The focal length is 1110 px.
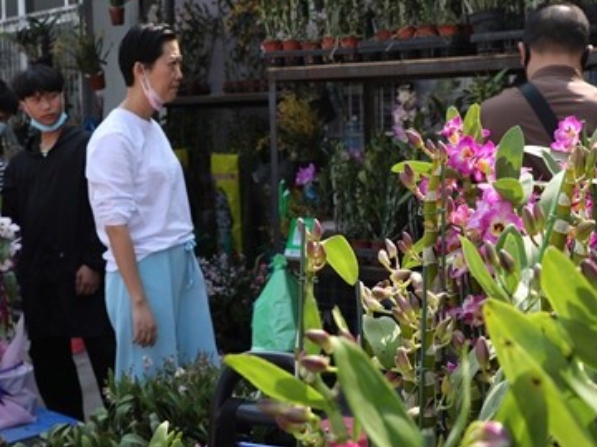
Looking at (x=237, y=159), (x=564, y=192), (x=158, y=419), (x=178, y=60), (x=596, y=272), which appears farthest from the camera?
(x=237, y=159)

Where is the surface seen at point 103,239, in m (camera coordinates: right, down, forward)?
(-0.61, 0.05, 3.49)

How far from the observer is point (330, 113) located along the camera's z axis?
5.89 m

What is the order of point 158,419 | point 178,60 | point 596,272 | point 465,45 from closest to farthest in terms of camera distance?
point 596,272, point 158,419, point 178,60, point 465,45

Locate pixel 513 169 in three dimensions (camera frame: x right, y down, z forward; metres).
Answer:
(0.19, -0.05, 0.97)

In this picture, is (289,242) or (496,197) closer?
(496,197)

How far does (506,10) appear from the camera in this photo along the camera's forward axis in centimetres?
401

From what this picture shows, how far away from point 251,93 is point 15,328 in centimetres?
272

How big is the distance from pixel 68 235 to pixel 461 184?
3.21 metres

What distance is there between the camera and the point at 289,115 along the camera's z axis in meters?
5.66

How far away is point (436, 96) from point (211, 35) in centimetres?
237

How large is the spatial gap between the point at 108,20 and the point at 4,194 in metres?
3.39

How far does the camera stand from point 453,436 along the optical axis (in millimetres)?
576

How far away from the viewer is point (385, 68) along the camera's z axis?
4.40 metres

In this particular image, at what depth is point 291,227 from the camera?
532 cm

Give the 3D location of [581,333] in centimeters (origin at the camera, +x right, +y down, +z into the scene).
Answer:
(14, 5, 55)

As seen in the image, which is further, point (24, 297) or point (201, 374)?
point (24, 297)

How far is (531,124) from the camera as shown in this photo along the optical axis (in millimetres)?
2850

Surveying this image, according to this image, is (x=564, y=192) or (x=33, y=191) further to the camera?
(x=33, y=191)

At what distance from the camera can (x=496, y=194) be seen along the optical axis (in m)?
0.93

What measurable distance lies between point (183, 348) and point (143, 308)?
13.5 inches

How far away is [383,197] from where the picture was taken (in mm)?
4776

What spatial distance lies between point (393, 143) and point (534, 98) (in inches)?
78.8
